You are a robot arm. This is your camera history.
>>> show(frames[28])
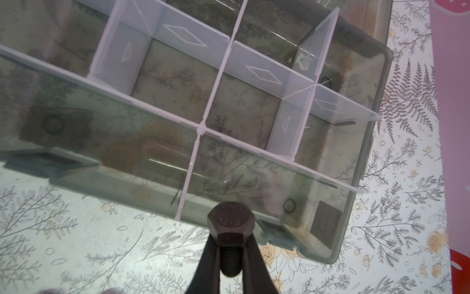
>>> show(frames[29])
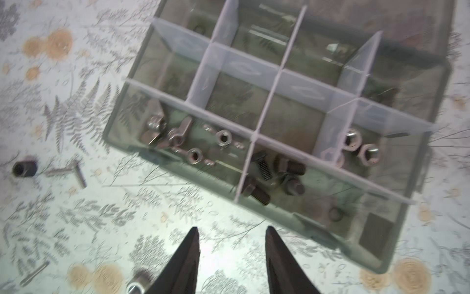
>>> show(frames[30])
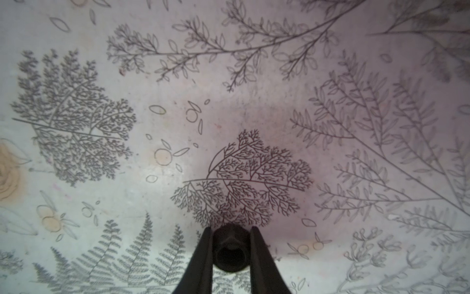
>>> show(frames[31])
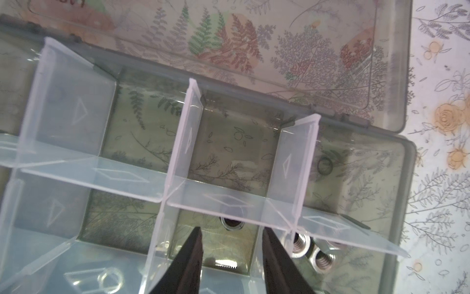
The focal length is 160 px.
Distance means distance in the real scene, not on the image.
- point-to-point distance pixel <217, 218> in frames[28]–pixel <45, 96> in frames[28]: 7.3 inches.
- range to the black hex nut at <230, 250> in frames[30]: 3.6 inches.
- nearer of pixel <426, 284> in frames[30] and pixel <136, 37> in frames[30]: Pixel <136, 37> in frames[30].
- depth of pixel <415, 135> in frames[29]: 6.4 inches.
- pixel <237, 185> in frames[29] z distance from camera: 8.2 inches.
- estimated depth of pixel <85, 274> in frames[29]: 8.4 inches.
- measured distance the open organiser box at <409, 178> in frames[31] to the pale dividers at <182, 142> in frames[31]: 5.8 inches.
